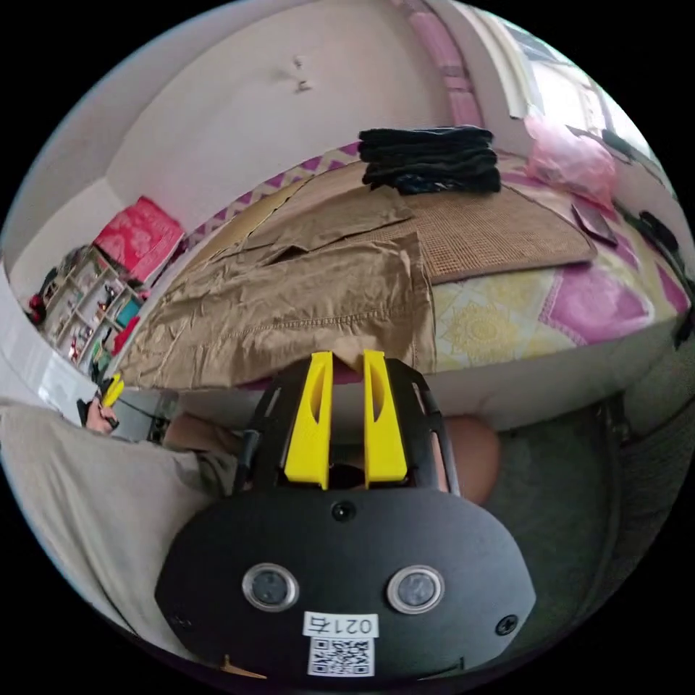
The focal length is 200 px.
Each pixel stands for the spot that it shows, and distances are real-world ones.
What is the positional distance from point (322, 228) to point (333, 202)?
243 millimetres

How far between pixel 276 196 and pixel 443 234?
58.52 inches

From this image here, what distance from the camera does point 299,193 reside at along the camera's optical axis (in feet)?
3.094

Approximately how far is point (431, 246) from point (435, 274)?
78 millimetres

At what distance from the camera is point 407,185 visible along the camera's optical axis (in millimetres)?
423

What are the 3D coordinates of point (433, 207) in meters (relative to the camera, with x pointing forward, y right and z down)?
(0.370, 0.185, -0.330)

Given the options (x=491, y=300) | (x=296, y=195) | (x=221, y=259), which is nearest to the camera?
(x=491, y=300)

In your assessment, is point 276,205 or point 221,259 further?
point 276,205

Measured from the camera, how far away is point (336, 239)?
0.393m

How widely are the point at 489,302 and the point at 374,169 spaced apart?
0.529 meters

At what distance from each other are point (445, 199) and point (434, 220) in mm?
129

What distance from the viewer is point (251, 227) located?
2.597 ft

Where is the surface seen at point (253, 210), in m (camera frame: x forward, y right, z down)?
(1.216, -0.718, -1.077)

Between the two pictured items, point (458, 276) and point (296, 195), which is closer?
point (458, 276)

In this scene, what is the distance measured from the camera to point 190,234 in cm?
178.0

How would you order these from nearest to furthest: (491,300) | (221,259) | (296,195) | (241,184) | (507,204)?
(491,300) → (507,204) → (221,259) → (296,195) → (241,184)

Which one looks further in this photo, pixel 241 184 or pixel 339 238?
pixel 241 184

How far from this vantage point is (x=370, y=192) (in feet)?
1.758

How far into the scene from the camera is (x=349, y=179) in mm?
779

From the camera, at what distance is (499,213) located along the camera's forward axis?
298 millimetres

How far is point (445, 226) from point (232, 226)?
1495mm

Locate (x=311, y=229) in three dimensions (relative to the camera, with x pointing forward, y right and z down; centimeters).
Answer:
(47.0, -10.0, -32.3)

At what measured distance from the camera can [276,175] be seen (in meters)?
1.386
